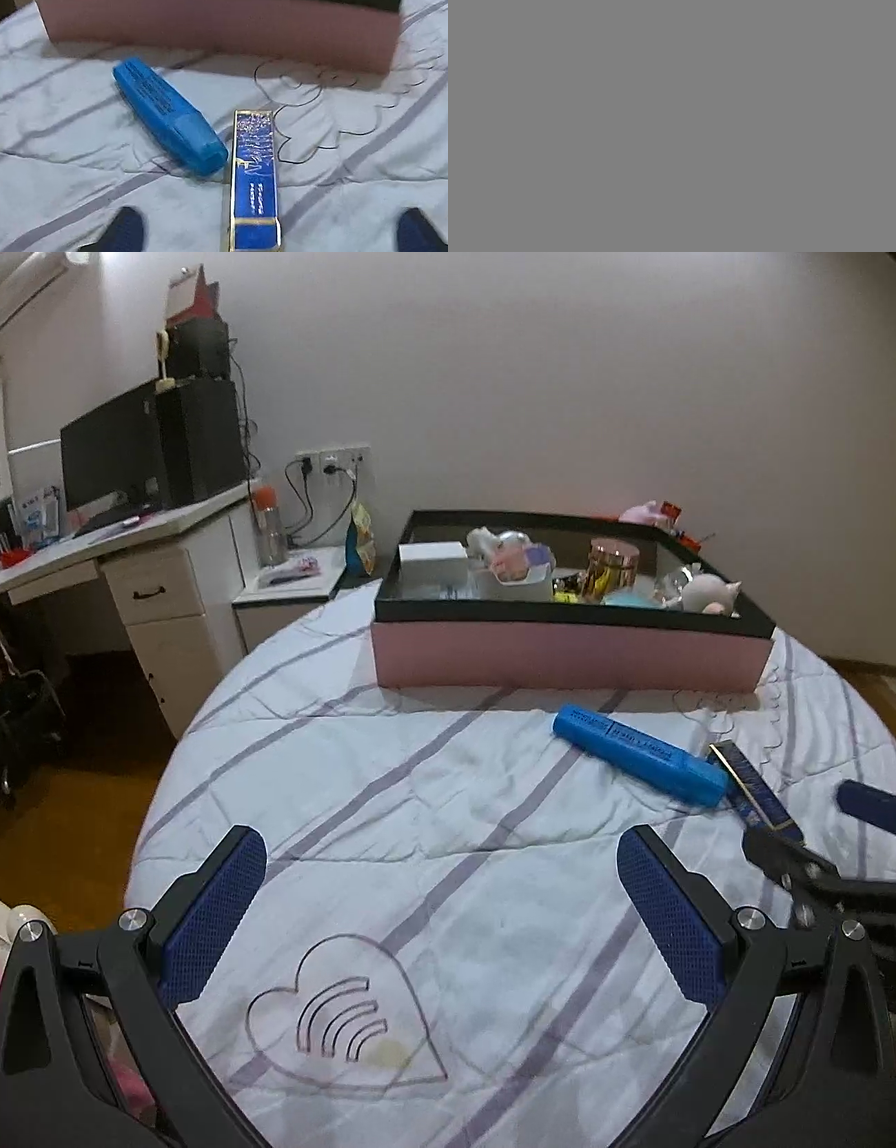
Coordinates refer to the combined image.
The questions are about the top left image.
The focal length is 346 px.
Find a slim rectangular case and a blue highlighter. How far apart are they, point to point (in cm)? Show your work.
Slim rectangular case: pixel (255, 189), depth ≈ 14.1 cm
Blue highlighter: pixel (169, 122), depth ≈ 16.5 cm
Offset in the image plane ≈ 5.1 cm
Depth offset = 16.5 - 14.1 = 2.4 cm
Straight-line distance = √(offset in the image plane² + depth offset²) = √(5.1² + 2.4²) = 5.6 cm
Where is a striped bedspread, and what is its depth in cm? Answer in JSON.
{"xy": [442, 138], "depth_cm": 17.4}
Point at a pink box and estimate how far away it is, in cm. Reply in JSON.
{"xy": [219, 26], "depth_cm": 21.8}
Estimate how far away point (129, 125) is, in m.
0.180
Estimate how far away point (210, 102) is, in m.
0.194
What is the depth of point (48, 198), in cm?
14.2
